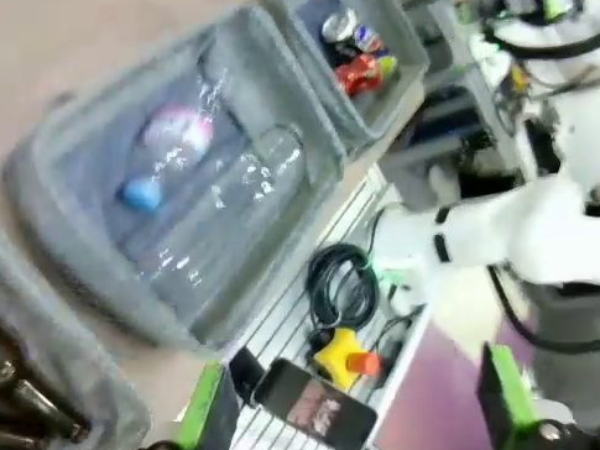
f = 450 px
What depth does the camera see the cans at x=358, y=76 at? Somewhere near 0.627 m.
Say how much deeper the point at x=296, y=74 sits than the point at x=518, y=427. Roughly 0.364 m farther from the camera.
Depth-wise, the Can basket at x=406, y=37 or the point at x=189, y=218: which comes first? Should be the point at x=189, y=218.
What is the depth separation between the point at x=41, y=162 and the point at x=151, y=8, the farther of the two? It's 0.197 m farther away.
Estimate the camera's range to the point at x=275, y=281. Roughly 0.405 m from the viewpoint.
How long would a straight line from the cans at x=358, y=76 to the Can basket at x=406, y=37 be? It comes to 0.152 m.
